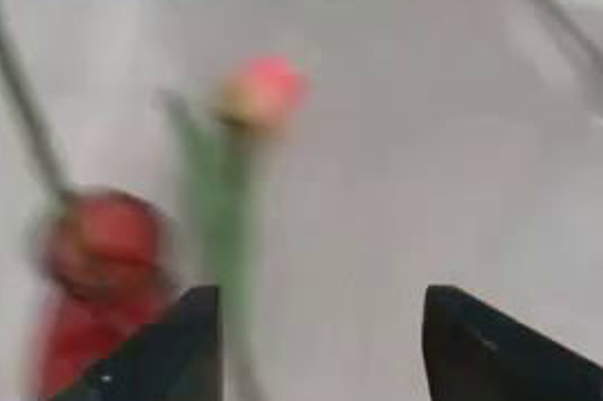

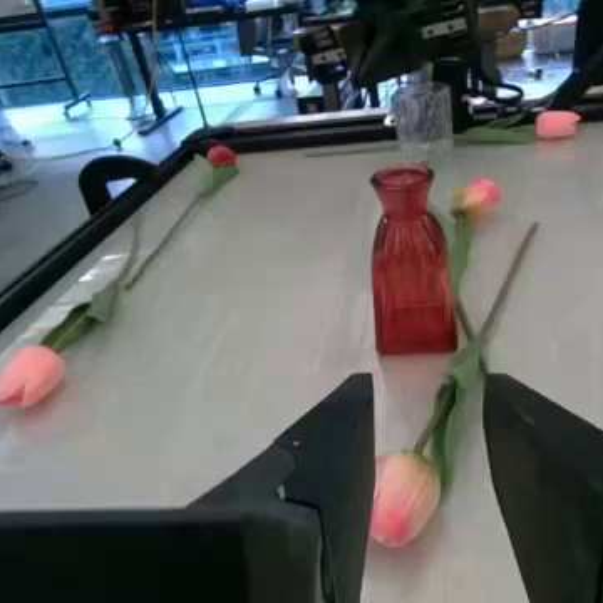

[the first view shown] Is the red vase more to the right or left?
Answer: left
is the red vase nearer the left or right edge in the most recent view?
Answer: right
